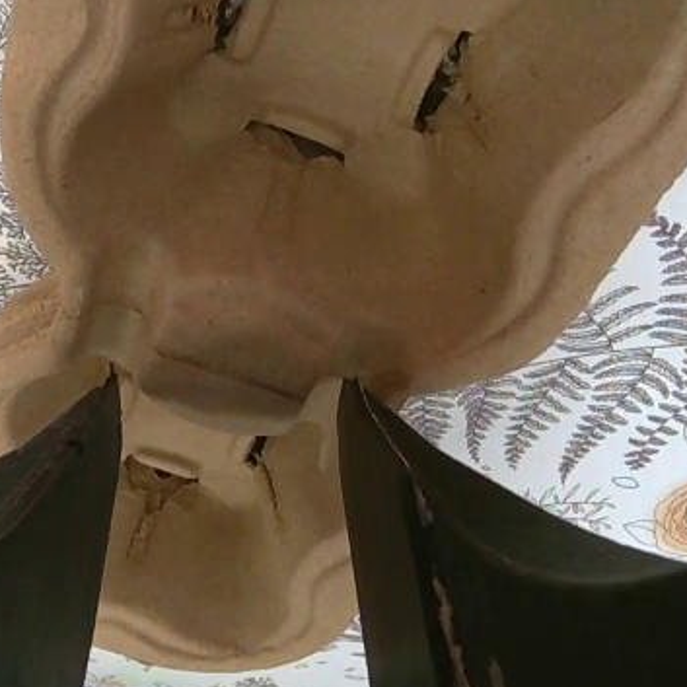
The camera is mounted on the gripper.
The distance from the fingertips to the pulp cup carrier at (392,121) is 2.6 inches.
